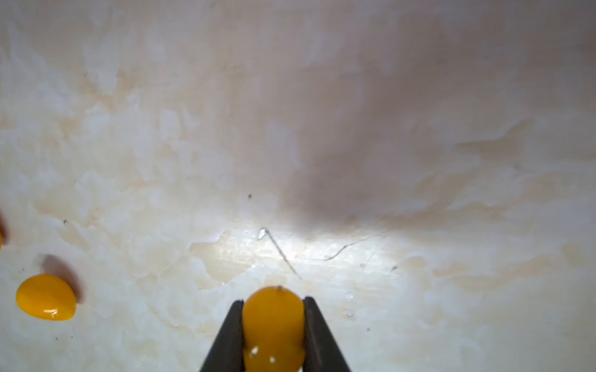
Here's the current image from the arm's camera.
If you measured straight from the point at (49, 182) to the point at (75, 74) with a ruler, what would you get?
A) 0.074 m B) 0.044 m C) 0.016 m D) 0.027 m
A
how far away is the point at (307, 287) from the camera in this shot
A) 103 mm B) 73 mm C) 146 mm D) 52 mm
C
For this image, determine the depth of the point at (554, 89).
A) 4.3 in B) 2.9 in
A
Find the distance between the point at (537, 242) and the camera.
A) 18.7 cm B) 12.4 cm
B
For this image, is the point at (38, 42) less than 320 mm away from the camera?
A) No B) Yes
B
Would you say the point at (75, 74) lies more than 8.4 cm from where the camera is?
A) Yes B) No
A
